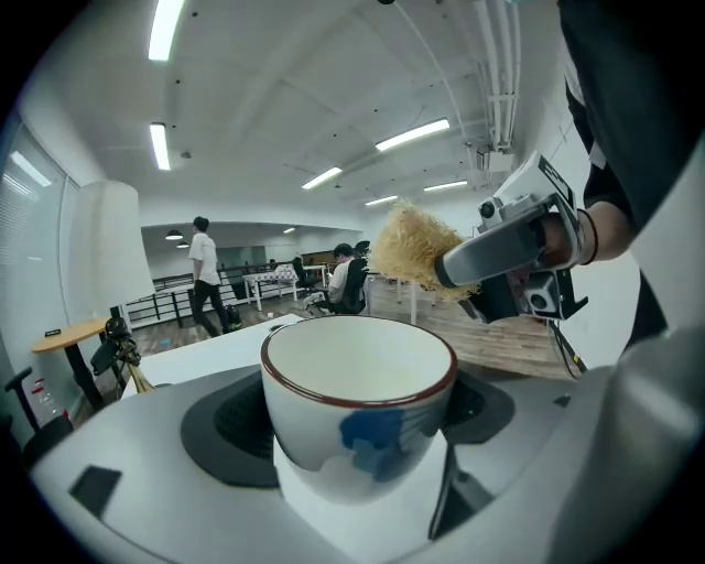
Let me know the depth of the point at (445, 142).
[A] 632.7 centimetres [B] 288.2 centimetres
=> B
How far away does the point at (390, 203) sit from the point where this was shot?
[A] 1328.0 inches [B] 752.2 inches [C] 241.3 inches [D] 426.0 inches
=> C
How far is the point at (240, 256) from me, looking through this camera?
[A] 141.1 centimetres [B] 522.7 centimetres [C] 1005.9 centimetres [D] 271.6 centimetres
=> B
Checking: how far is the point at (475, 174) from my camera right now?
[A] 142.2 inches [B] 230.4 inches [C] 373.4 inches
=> A
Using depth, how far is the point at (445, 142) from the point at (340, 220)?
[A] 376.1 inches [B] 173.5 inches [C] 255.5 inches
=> B
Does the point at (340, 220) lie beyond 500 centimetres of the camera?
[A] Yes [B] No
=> A
